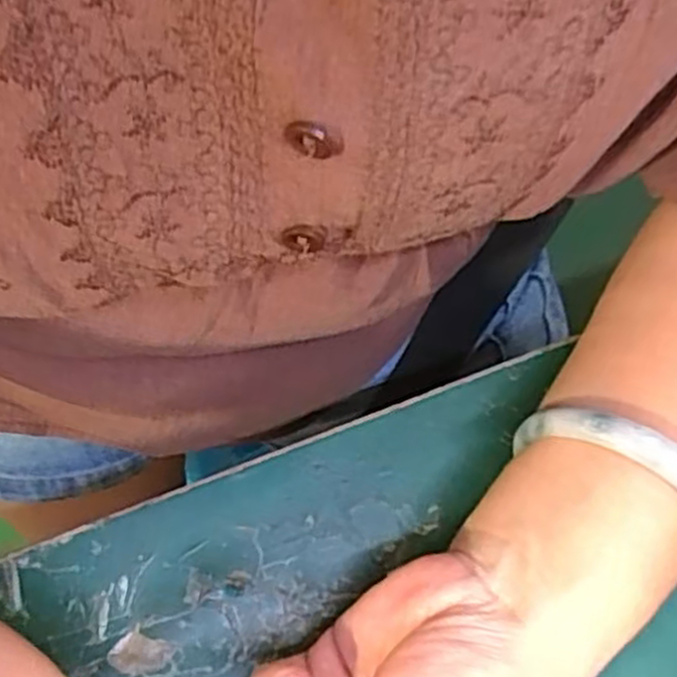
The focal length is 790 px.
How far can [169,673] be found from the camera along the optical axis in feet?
0.85

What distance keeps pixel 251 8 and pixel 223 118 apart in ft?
0.10

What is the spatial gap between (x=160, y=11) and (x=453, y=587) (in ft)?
0.55

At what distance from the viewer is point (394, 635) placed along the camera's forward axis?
0.23 meters

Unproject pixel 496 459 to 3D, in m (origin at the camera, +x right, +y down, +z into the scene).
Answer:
(0.057, 0.046, 0.297)

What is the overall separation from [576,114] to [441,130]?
0.125 ft

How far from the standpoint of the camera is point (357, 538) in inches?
11.13

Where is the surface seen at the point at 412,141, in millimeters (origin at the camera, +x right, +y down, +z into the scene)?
(17, -47, 204)

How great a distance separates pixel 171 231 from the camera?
0.22 meters

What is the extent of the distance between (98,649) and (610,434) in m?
0.18

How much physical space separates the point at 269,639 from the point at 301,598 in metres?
0.02

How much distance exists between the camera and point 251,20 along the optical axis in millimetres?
181

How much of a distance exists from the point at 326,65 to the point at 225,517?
15.8cm

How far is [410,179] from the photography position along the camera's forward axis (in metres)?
0.21

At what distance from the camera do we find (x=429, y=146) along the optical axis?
207 millimetres

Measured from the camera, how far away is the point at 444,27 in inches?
7.29

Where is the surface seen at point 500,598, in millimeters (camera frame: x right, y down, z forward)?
(45, 74, 222)

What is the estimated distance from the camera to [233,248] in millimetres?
233
